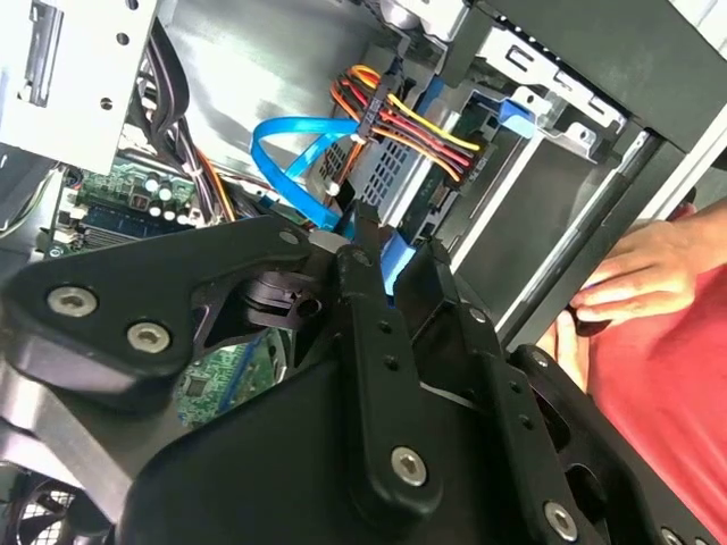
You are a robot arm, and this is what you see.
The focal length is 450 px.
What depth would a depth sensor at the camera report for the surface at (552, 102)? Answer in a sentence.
I'd estimate 19.5 cm.
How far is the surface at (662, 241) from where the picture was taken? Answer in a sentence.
It's about 44.8 cm away.
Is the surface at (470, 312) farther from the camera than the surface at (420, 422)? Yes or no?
yes
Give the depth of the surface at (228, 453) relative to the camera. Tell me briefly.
Close to 6.1 cm.
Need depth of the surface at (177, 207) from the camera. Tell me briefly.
About 30.4 cm from the camera.
